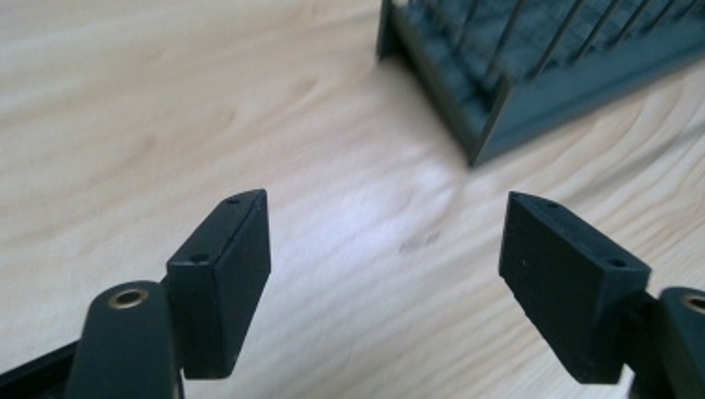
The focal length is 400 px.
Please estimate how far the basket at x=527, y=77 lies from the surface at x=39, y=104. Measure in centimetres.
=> Roughly 25.7 centimeters.
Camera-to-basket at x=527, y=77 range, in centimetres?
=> The basket at x=527, y=77 sits about 21.5 centimeters away.
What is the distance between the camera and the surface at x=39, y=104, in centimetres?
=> 20.6 centimeters or so.
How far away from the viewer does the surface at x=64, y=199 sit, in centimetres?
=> 17.9 centimeters from the camera.
